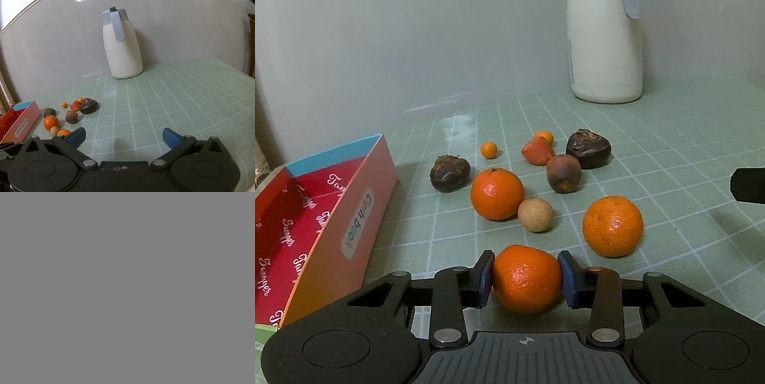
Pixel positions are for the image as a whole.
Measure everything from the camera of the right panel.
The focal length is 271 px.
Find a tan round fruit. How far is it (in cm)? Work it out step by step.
Location: (535, 214)
Opposite edges: (517, 210), (554, 220)
Size in the image = √((554 - 517)² + (220 - 210)²) = 38 px
Actual size ≈ 2.6 cm
Depth = focal length × actual size / size in the image = 271 × 2.6 / 38 = 18.5 cm
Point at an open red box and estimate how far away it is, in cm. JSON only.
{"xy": [347, 232], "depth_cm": 16.1}
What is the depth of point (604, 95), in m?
0.398
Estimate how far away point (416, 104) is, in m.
0.490
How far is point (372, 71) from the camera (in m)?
0.436
